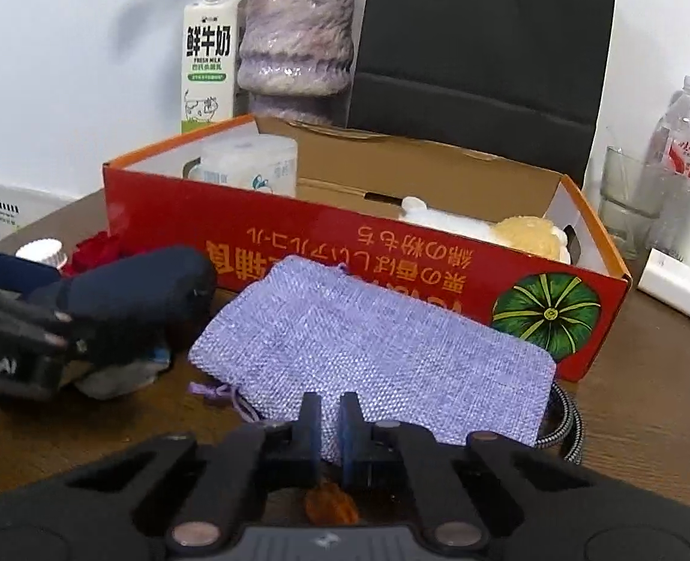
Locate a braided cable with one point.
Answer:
(568,423)

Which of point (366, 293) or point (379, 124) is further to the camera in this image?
point (379, 124)

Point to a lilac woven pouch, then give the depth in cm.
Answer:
(376, 351), 18.7 cm

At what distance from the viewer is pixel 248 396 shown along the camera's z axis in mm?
169

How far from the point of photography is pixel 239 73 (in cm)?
47.2

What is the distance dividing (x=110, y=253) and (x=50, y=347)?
14.8 cm

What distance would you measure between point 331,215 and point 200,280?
0.074m

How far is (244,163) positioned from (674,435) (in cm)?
31.1

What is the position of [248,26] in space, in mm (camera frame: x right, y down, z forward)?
(-107, -292, 443)

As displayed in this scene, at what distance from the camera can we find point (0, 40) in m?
0.690

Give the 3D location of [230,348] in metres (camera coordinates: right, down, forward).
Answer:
(-0.047, 0.028, 0.177)

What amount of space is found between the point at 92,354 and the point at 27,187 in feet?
3.263

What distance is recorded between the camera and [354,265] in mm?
240

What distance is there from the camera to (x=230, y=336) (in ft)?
0.593

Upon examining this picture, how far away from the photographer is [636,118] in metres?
0.451

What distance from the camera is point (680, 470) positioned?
6.94 inches

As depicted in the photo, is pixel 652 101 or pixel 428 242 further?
pixel 652 101

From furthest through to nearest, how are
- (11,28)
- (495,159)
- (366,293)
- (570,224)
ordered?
(11,28)
(495,159)
(570,224)
(366,293)

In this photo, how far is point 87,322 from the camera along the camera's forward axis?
0.153 m
